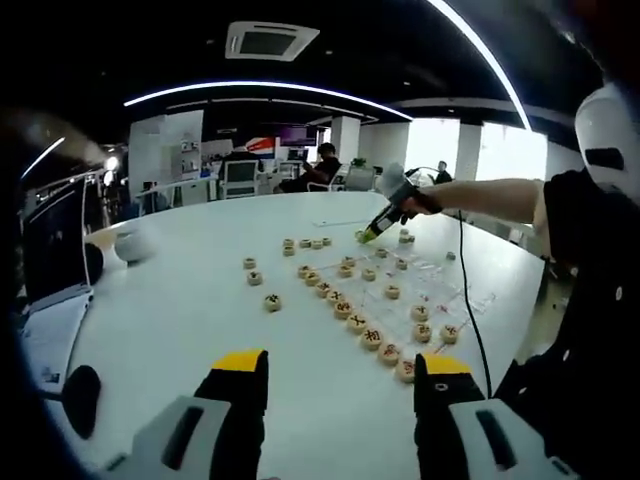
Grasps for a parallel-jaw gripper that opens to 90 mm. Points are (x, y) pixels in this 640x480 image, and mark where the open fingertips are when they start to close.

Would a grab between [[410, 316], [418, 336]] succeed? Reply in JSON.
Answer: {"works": false, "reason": "finger_hits_object"}

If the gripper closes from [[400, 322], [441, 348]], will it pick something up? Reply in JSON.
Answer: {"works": true}

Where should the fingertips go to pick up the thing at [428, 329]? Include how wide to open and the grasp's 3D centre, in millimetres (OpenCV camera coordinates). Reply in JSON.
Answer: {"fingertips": [[405, 327], [437, 341]], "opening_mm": 48, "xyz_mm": [111, 99, 245]}

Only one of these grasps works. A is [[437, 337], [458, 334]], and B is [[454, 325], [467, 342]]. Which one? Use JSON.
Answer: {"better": "A", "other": "misses"}

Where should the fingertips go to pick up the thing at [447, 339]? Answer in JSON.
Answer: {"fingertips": [[433, 328], [462, 343]]}

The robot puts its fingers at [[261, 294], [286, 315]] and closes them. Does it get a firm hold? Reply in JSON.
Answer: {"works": true}

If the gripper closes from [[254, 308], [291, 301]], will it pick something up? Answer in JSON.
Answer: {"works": true}

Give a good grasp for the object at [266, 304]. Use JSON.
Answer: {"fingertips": [[257, 306], [288, 302]]}

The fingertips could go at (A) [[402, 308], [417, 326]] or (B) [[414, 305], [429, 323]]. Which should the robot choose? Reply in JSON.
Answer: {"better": "B", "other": "slips"}

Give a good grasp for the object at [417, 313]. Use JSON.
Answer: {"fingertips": [[404, 309], [434, 320]]}

